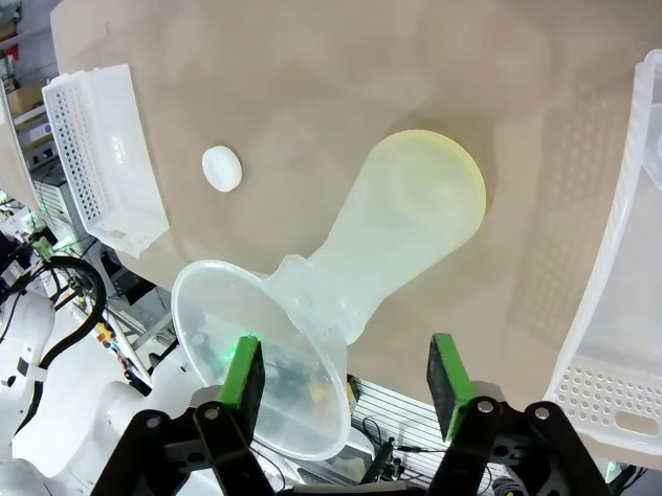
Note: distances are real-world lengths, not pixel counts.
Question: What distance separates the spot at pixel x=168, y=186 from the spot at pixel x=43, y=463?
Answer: 3.114 meters

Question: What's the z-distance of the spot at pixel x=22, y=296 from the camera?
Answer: 0.473 meters

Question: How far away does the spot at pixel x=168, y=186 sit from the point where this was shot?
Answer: 0.514 meters

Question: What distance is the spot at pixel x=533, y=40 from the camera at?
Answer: 0.202 meters

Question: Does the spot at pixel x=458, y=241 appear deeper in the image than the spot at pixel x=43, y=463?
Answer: no

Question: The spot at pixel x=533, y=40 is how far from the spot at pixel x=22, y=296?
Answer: 0.732 meters

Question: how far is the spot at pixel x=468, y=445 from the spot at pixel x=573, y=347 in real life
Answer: 0.189 meters

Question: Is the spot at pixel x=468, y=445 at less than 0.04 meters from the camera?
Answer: no

